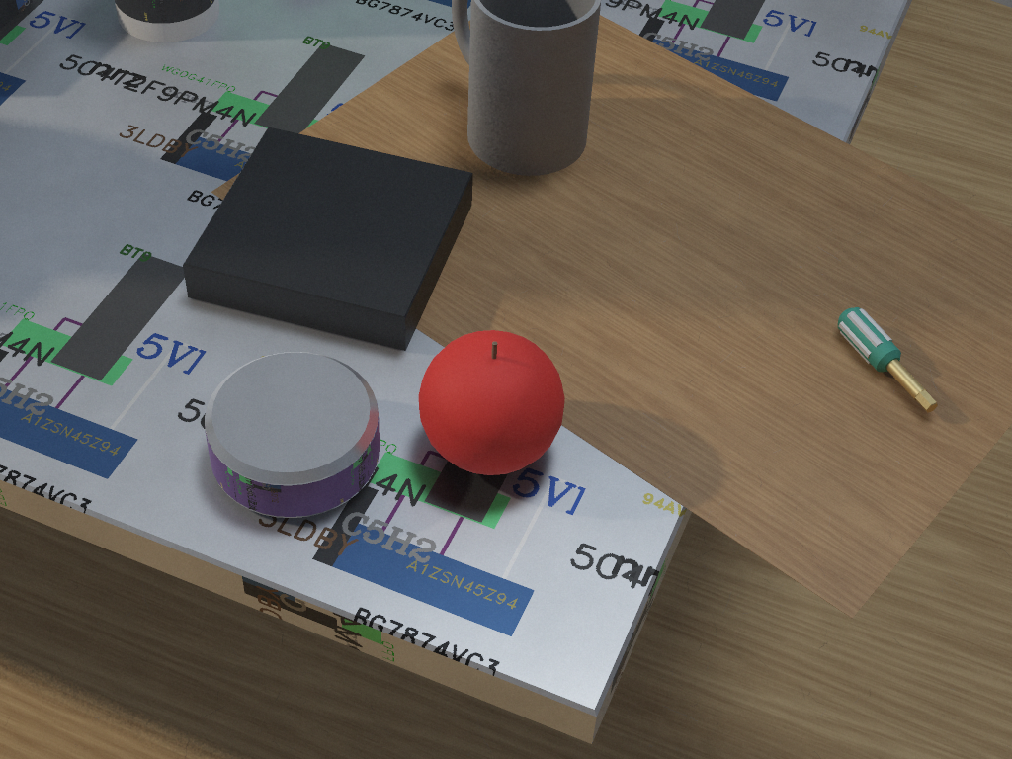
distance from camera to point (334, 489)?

73.9 cm

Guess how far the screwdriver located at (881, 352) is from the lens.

81.8 cm

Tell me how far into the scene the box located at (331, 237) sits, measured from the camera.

84.2 cm

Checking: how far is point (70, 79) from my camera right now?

96.6 cm

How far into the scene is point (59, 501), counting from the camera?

75.2 cm

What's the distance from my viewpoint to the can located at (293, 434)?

73.9 cm

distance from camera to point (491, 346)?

74.0 cm

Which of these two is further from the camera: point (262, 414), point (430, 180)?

point (430, 180)

